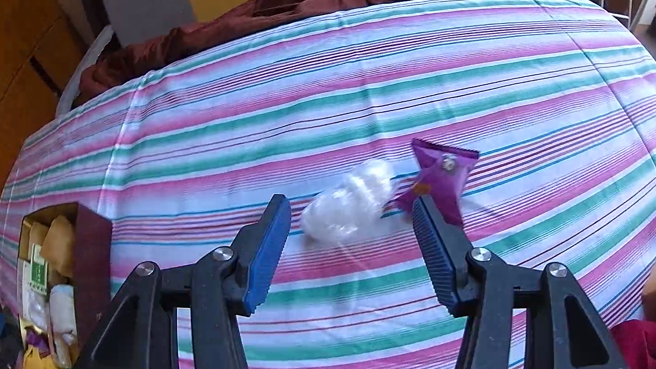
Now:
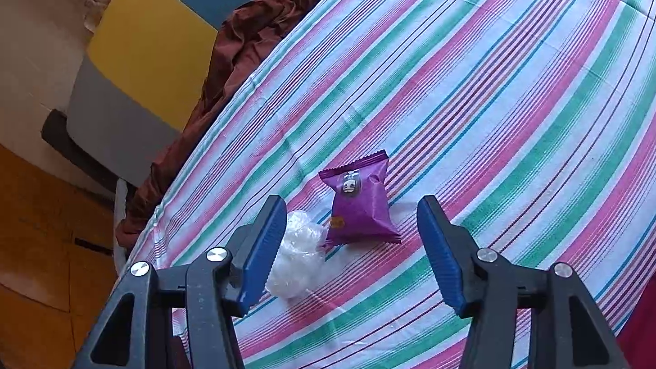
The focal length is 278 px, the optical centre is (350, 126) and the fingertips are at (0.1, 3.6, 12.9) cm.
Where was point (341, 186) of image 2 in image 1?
[441, 160]
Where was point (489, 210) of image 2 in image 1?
[530, 236]
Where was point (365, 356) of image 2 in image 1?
[379, 328]
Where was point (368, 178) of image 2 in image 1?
[464, 166]
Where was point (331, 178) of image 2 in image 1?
[423, 148]
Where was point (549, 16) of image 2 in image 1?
[605, 132]
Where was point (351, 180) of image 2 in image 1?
[450, 160]
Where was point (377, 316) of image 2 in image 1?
[410, 290]
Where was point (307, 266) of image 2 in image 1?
[361, 214]
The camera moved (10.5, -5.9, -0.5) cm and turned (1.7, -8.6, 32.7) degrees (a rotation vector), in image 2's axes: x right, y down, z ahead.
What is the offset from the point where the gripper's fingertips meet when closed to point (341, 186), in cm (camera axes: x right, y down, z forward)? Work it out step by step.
In image 1: (441, 160)
Lens distortion: small
With the camera's turn undone = (441, 160) rotated by (-1.7, 8.6, -32.7) degrees = (495, 100)
Parallax in x = 495 - 341 = 154 px
Pixels from centre = 495 - 350 = 145 px
Depth = (focal length * move right - pixels from centre * move ahead) / parallax = (278 * 10.5 - 145 * (-0.5)) / 154 = (2919 - (-72.5)) / 154 = 2991.5 / 154 = 19.4 cm
Right of the camera = (x - centre x) * depth / focal length = (341 - 350) * 19.4 / 278 = -0.6 cm
Down from the camera = (y - centre y) * depth / focal length = (186 - 126) * 19.4 / 278 = 4.2 cm
Offset = (right, down, depth) - fingertips = (-0.6, 4.2, 19.4) - (0.1, 3.6, 12.9) = (-0.7, 0.6, 6.5) cm
If I closed now, would that point be between the fingertips? no
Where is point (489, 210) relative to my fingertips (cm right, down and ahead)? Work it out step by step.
In image 1: (530, 236)
Lens distortion: too large to triangulate
Depth by eye ≈ 15.4 cm
Right of the camera ≈ 8.8 cm
Down from the camera ≈ 5.3 cm
Offset = (right, down, depth) - fingertips = (8.8, 5.3, 15.4) - (0.1, 3.6, 12.9) = (8.7, 1.7, 2.5) cm
If I closed now, would that point be between the fingertips? no
